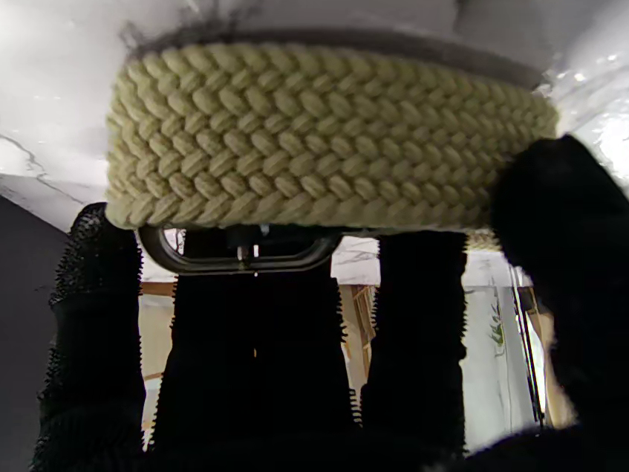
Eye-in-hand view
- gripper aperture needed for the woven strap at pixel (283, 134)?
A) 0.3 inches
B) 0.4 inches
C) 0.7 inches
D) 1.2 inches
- D)
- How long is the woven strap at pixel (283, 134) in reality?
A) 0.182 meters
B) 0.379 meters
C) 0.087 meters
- C)
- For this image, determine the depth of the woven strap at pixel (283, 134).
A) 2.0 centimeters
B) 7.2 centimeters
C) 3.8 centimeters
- B)
